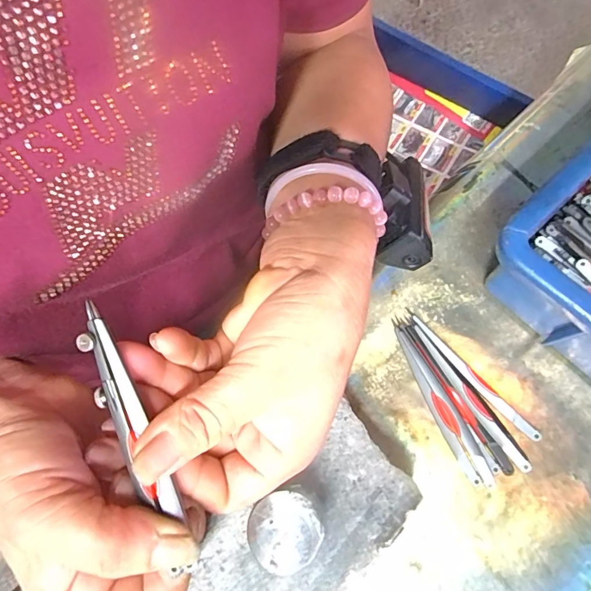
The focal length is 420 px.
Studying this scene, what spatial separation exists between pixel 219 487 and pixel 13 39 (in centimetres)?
18.1

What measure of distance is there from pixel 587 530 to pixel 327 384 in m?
0.194

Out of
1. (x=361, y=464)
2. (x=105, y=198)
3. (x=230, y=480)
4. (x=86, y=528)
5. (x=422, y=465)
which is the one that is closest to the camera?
(x=86, y=528)

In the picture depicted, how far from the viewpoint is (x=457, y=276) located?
29.1 cm

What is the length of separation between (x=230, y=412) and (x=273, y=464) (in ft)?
0.109

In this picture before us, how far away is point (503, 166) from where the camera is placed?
0.315 metres

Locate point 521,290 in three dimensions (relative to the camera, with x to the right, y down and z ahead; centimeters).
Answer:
(14.4, -0.3, 26.7)

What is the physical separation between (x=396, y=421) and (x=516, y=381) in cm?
8.2

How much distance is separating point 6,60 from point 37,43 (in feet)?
0.040

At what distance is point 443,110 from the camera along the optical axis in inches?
26.34

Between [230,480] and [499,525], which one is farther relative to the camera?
[499,525]

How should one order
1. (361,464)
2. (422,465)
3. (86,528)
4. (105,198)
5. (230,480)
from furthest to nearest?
(422,465), (361,464), (105,198), (230,480), (86,528)

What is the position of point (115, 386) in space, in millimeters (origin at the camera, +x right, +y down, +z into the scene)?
(-69, 35, 159)

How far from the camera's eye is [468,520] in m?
0.243

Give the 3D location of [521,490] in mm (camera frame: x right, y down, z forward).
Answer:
(133, 115, 246)

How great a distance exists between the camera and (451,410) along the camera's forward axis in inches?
10.08

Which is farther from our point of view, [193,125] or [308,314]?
[193,125]

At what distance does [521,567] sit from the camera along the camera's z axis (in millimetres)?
233

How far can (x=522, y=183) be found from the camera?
312 mm

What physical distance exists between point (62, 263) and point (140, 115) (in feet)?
0.247

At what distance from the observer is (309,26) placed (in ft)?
0.829

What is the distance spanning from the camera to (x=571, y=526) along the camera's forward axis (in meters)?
0.239

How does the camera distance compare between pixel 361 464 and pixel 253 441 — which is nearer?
pixel 253 441
